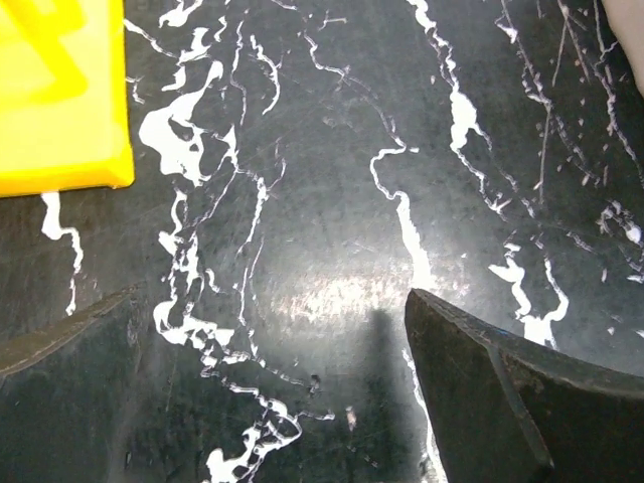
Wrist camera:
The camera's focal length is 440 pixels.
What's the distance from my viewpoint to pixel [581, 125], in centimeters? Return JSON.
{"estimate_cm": 20.2}
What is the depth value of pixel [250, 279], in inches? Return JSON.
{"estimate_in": 6.6}
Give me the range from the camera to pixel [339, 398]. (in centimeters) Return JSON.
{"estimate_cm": 16.0}
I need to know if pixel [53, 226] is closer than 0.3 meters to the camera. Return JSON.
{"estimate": true}
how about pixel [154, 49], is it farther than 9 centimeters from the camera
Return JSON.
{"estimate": true}
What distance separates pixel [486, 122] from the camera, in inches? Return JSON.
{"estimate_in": 7.8}
